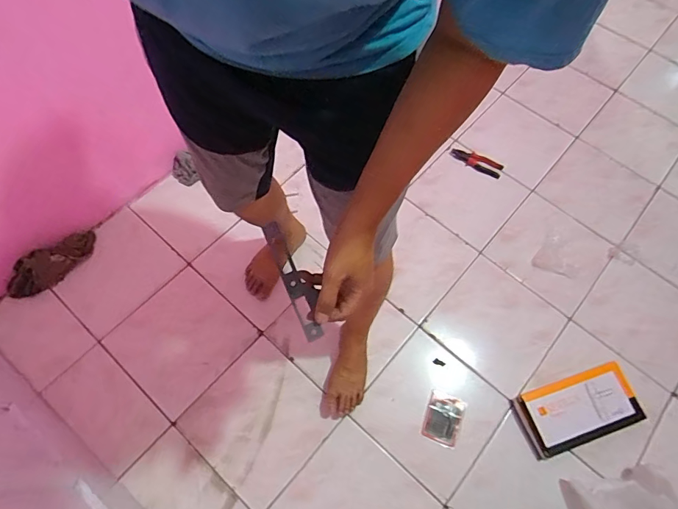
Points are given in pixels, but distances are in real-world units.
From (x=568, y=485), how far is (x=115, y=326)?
1.180m

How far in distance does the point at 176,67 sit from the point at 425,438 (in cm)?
92.9

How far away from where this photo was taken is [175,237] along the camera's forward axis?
1.237 m

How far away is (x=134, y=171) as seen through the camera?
1204mm

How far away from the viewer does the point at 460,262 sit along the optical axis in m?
1.235

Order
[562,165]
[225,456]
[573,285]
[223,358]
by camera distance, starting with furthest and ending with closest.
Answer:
[562,165] > [573,285] > [223,358] > [225,456]

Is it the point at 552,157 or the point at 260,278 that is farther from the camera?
the point at 552,157

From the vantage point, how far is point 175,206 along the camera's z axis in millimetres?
1278

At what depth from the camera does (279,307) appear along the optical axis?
1.148 meters

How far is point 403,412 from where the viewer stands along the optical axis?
103.8 cm

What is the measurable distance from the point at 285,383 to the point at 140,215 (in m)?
0.665

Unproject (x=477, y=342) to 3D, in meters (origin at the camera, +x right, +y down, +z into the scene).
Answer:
(0.371, 0.235, 1.134)

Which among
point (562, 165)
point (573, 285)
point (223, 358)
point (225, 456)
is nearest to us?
point (225, 456)

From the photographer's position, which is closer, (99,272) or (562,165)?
(99,272)

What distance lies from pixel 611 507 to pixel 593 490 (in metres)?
0.047

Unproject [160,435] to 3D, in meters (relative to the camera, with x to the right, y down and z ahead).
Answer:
(-0.424, 0.431, 1.008)

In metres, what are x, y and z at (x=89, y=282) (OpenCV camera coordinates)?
(-0.688, 0.076, 1.168)

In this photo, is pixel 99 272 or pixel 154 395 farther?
pixel 99 272

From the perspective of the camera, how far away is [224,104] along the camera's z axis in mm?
659

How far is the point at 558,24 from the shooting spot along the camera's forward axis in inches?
13.15

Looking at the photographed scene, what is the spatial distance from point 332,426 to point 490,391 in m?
0.408

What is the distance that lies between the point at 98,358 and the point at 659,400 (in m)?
1.433

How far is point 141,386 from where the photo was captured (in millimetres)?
1043
